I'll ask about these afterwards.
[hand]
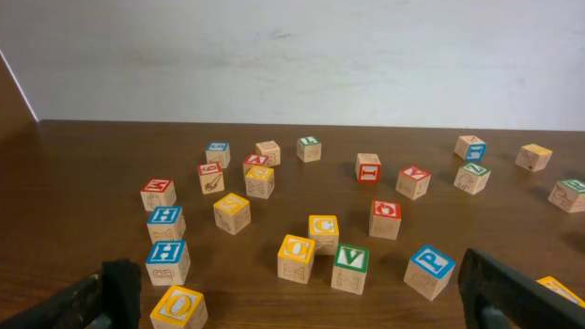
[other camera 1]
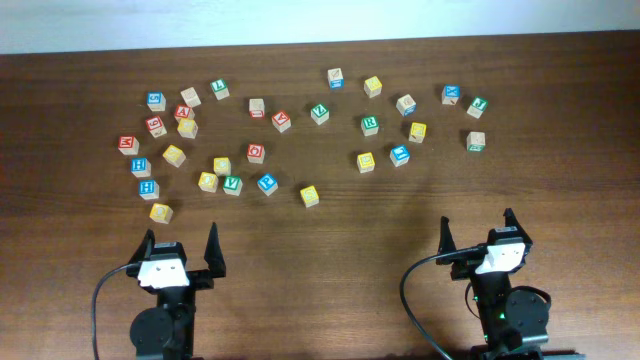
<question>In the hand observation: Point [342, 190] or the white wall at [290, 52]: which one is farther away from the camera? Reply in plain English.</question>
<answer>The white wall at [290, 52] is the more distant one.</answer>
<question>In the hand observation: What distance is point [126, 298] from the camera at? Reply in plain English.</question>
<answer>It's roughly 8.3 centimeters from the lens.</answer>
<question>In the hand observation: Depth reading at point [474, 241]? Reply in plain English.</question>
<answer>Depth: 34.5 centimeters.</answer>
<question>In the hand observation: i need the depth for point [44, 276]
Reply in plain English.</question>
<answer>29.6 centimeters.</answer>
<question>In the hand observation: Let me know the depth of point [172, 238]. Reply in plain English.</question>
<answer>Approximately 32.6 centimeters.</answer>
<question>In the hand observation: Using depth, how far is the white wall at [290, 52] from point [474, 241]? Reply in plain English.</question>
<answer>Approximately 41.6 centimeters.</answer>
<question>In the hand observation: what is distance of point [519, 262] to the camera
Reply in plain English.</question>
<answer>The depth is 31.8 centimeters.</answer>
